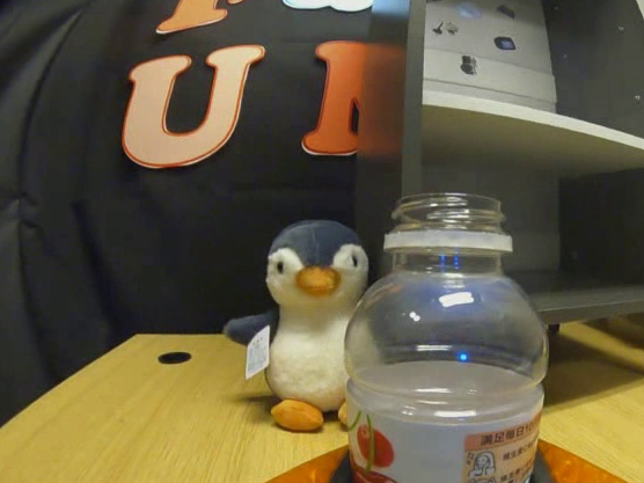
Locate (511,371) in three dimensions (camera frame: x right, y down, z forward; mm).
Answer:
(49, 40, 84)

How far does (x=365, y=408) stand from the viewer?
94 millimetres

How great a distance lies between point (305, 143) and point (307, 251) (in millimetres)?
411

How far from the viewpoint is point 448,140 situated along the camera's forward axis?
1.203 feet

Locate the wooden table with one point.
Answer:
(92, 448)

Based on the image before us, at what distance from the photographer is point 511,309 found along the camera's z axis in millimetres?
90

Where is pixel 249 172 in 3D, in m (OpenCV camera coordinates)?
(-0.142, -0.148, 0.685)

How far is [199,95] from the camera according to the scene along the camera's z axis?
27.02 inches

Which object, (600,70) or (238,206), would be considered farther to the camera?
(238,206)

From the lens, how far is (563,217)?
49.8 cm

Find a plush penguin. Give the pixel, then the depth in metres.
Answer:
(308, 321), 0.347 metres

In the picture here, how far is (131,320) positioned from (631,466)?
2.794 ft

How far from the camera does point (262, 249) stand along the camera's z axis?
68.9 cm

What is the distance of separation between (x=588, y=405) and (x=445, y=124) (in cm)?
35.2

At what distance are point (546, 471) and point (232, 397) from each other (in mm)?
393

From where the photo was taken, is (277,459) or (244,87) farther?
(244,87)

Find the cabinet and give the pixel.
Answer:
(509, 89)

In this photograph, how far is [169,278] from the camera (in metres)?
0.700

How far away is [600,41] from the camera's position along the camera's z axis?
37.3 cm

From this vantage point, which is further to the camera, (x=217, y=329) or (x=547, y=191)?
(x=217, y=329)
